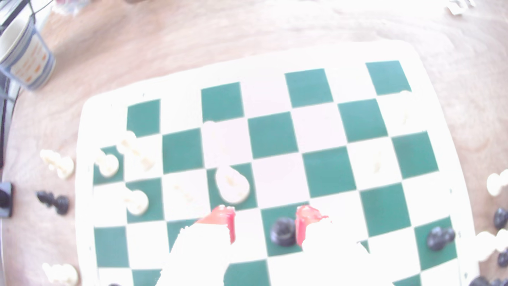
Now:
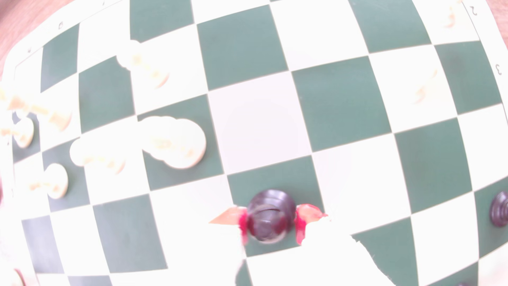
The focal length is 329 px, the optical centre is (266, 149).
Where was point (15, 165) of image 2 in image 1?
[95, 187]
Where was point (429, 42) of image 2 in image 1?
[387, 135]
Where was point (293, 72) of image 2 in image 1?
[302, 153]
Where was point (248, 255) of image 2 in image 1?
[268, 256]
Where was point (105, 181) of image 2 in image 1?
[179, 206]
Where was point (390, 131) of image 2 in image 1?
[356, 189]
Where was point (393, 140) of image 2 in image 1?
[358, 194]
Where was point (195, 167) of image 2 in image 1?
[241, 203]
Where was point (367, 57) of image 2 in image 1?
[345, 146]
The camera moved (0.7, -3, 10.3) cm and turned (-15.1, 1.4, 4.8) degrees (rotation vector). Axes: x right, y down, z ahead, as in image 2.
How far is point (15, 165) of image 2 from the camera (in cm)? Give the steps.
Same point in image 1: (95, 187)
Lens distortion: too large to triangulate
Estimated depth ≈ 15.1 cm
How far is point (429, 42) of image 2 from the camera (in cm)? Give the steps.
Same point in image 1: (387, 135)
Lens distortion: too large to triangulate
Estimated depth ≈ 13.5 cm
